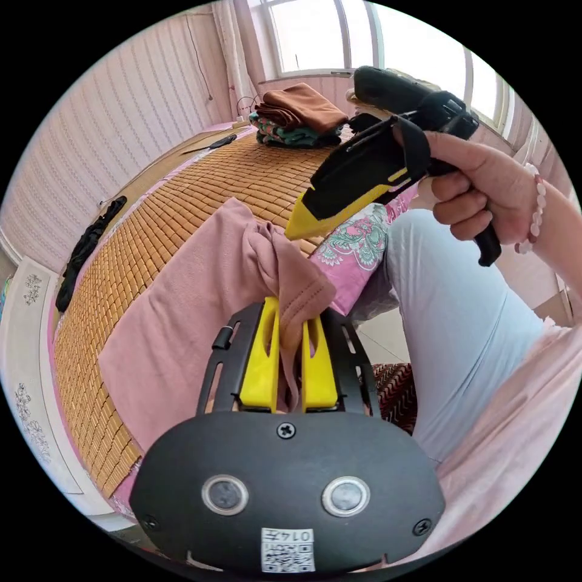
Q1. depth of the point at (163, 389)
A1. It's 19.6 cm away.

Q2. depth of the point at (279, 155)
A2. It's 50.8 cm away.

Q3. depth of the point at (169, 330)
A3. It's 22.5 cm away.

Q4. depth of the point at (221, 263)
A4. It's 24.3 cm away.

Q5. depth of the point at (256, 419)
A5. It's 4.8 cm away.

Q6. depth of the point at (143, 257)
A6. It's 37.5 cm away.

